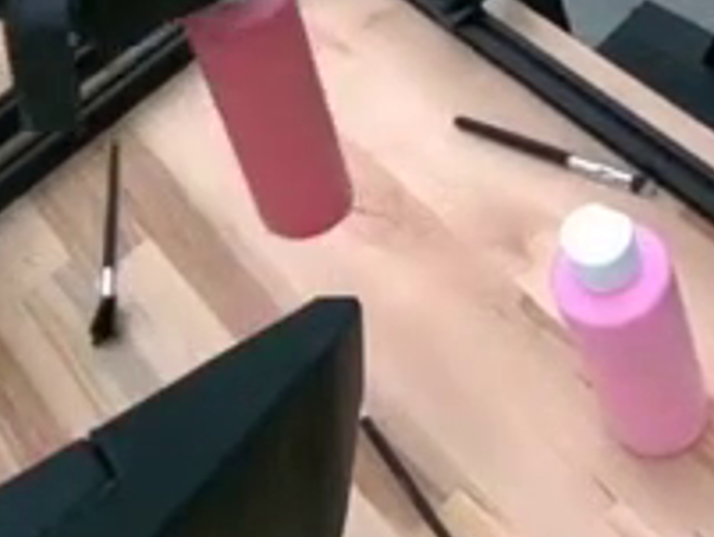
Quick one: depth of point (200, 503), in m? 0.07 m
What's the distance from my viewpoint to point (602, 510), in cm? 55 cm
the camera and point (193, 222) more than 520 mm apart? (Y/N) Y
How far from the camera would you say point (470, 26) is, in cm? 72 cm
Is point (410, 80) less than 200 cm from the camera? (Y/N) Y
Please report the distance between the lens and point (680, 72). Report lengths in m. 1.11 m
